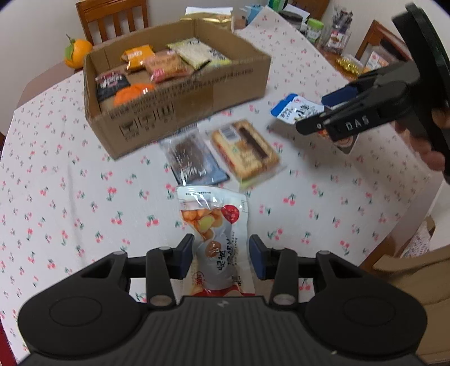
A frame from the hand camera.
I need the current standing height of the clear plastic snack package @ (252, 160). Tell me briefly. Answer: Its top is 0.019 metres up.
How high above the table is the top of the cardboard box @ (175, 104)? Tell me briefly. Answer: It reaches 0.077 metres.
